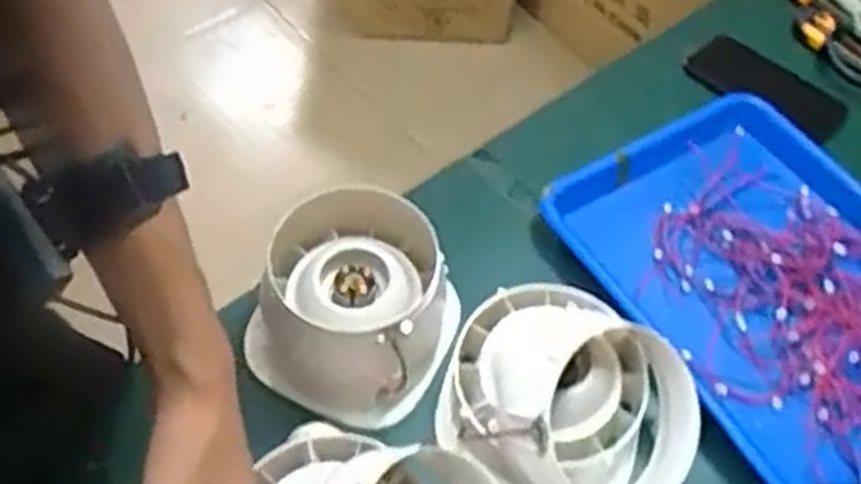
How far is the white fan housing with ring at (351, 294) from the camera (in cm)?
62.7
